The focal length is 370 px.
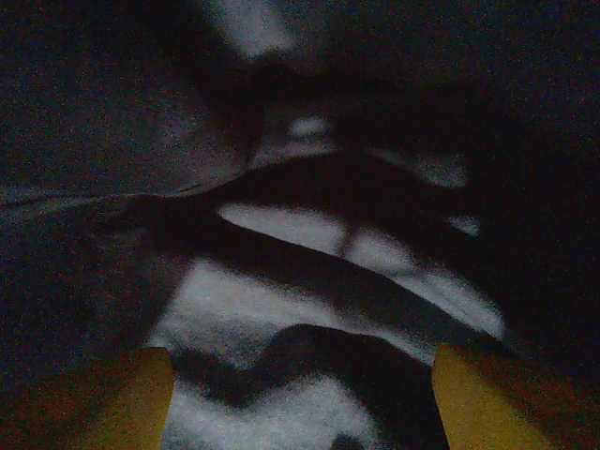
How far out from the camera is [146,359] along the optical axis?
0.271 ft

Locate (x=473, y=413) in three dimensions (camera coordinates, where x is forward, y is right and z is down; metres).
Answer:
(0.073, 0.036, 0.038)

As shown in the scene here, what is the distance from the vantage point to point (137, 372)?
0.08 meters

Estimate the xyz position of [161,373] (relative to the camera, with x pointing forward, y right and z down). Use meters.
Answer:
(0.088, -0.032, 0.036)

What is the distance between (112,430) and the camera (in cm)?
6.6

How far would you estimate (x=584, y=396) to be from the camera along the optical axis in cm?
6.6

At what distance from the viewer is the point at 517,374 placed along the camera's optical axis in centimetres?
7.3

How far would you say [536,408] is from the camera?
6.1 cm

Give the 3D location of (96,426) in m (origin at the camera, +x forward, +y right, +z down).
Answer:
(0.062, -0.034, 0.034)

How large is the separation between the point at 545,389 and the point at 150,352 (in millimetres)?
83

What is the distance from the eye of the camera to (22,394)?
69 millimetres

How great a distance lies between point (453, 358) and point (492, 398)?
1.6 centimetres

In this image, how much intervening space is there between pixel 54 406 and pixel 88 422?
1.4 centimetres

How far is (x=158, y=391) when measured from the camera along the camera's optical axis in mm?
87

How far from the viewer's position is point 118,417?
68mm
